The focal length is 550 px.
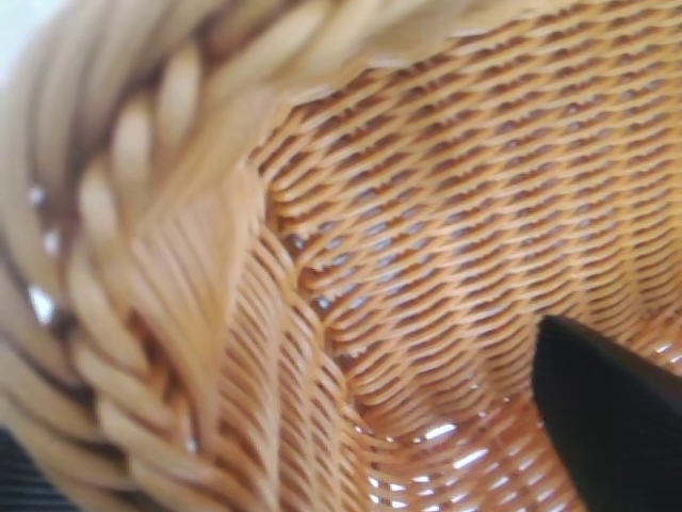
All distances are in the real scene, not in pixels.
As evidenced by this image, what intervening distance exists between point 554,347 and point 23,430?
9.6 cm

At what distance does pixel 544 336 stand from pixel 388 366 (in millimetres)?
68

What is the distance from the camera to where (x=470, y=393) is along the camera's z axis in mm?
194

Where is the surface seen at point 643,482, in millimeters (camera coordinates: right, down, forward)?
(45, 37, 85)

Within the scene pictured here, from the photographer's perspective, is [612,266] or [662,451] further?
[612,266]

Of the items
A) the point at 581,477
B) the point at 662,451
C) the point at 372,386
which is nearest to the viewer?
the point at 662,451

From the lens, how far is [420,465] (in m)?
0.19

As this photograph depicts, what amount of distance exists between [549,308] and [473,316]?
29mm

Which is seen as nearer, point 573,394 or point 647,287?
point 573,394

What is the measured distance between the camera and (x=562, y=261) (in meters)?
0.18

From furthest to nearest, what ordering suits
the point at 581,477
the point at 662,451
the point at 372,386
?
the point at 372,386
the point at 581,477
the point at 662,451

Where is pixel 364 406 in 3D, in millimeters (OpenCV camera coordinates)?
(6, 54, 181)

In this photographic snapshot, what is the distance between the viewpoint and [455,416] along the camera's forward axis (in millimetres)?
196

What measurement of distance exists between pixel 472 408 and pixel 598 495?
0.322 feet

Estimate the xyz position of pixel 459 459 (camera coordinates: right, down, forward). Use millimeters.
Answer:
(39, 76, 193)

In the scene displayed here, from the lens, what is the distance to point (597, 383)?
99mm

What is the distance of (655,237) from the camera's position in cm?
19.3

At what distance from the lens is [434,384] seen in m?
0.19

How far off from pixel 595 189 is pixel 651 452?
0.11 m

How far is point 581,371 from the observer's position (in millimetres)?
104

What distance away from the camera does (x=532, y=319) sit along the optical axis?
18.8 centimetres
